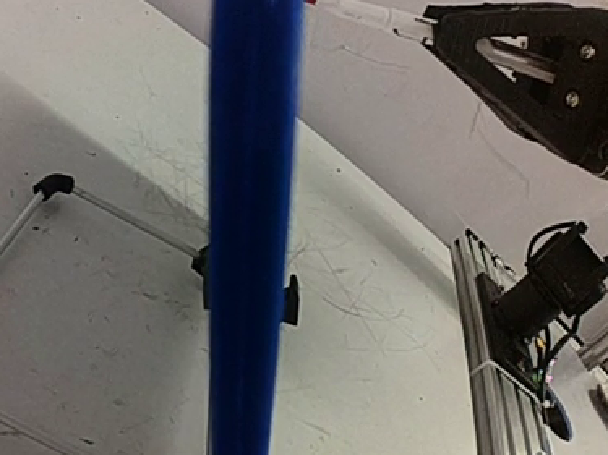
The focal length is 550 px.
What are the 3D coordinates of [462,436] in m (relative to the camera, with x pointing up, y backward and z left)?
(-0.168, -0.417, -0.133)

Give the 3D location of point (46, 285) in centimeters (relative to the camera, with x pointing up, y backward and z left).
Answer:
(-2.9, -25.2, 12.8)

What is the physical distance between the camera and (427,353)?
0.48 metres

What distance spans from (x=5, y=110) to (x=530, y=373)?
567 millimetres

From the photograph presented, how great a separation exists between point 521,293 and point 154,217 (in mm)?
436

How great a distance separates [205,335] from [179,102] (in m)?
0.29

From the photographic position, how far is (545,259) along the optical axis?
0.57 metres

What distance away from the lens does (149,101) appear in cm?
47.9

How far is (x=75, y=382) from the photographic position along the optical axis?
224mm

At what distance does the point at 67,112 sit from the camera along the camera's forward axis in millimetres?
375

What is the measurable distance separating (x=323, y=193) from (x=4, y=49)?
1.150 feet

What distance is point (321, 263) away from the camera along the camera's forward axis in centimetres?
46.9

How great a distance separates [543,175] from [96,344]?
2.221 ft

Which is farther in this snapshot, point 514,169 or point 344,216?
point 514,169

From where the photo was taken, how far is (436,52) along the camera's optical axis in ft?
0.69

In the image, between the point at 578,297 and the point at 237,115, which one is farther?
the point at 578,297

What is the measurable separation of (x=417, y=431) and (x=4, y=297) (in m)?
0.29

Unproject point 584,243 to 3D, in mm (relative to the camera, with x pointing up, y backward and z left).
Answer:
(-15, -547, -304)

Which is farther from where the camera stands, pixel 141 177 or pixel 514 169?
pixel 514 169

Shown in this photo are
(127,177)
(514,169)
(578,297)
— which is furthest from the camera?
(514,169)

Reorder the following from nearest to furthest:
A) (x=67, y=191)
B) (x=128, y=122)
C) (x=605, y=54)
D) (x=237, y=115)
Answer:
(x=237, y=115) < (x=605, y=54) < (x=67, y=191) < (x=128, y=122)

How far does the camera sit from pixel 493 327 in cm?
59.6

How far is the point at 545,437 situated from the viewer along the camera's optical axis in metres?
0.49
